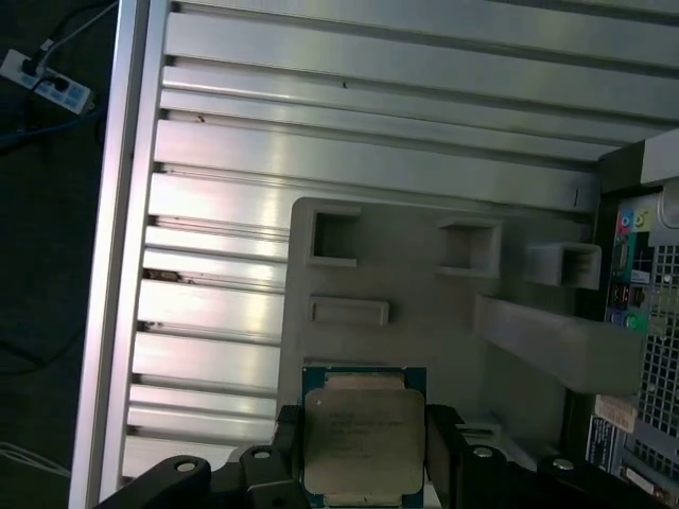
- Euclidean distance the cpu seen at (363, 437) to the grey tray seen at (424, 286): 18 centimetres
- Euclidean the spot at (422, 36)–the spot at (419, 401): 28 centimetres
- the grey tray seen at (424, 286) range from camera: 31 centimetres
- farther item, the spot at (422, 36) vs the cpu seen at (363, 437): the spot at (422, 36)
